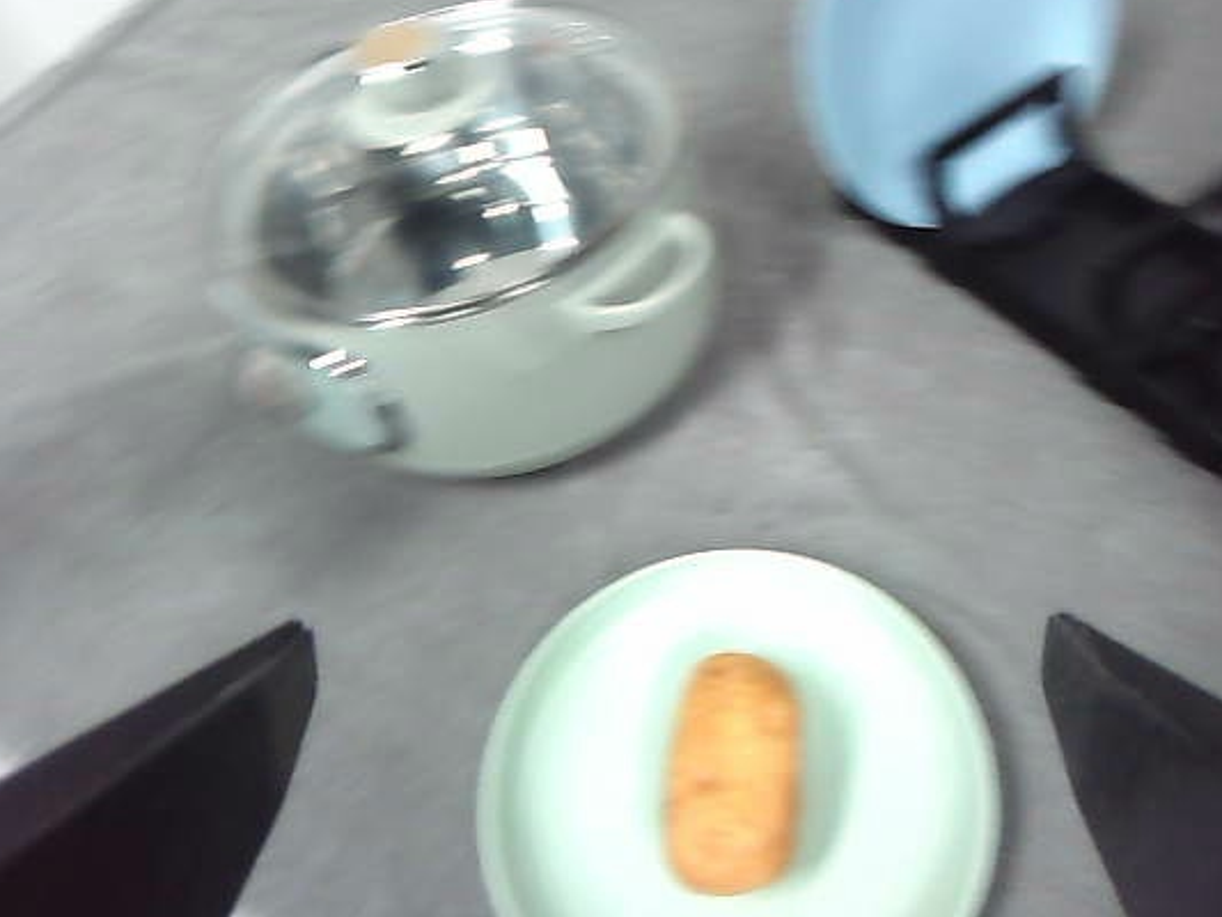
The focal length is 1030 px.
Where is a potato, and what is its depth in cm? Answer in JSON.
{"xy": [734, 755], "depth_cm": 38.5}
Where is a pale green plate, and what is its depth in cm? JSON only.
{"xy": [886, 876], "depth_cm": 39.4}
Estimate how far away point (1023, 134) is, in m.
0.595
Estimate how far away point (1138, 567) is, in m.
0.463
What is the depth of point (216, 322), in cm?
66.1
